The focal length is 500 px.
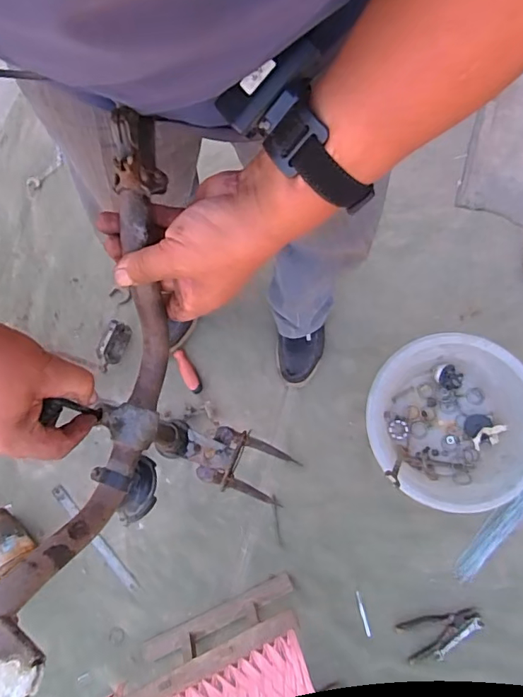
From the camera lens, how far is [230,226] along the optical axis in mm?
319

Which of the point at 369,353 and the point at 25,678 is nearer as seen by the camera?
the point at 25,678

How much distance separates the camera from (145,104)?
0.325 meters

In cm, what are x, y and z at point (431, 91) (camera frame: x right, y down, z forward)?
(8.7, -13.1, 25.7)

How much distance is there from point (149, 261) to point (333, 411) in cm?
80.9

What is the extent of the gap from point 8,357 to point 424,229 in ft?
3.523

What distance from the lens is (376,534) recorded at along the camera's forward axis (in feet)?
3.346

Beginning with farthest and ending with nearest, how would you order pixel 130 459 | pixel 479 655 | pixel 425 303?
pixel 425 303
pixel 479 655
pixel 130 459

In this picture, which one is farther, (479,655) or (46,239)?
(46,239)

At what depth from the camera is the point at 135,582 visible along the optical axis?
1.026 metres

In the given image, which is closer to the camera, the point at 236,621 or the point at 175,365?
the point at 236,621

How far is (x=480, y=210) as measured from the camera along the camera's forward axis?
1197mm

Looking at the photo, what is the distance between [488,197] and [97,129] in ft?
3.280

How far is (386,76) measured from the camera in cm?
25.9

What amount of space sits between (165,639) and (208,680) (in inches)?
11.95

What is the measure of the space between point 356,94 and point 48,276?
107.0 centimetres

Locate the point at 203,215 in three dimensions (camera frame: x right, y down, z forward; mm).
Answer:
(-37, -85, 321)

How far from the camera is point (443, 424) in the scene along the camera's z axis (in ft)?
3.506

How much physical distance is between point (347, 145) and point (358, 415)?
2.809ft

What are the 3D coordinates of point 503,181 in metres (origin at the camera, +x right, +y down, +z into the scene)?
(0.581, -0.401, 1.205)

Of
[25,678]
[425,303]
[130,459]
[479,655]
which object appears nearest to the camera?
[25,678]

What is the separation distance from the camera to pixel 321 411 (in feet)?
3.590

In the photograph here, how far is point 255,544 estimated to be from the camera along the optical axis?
1.013 meters
